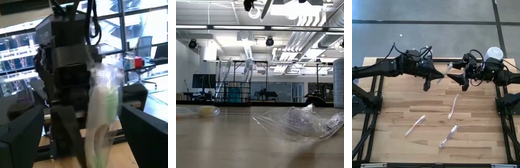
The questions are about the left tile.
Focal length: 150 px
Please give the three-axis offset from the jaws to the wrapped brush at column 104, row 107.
right by 13mm, up by 6mm, back by 8mm

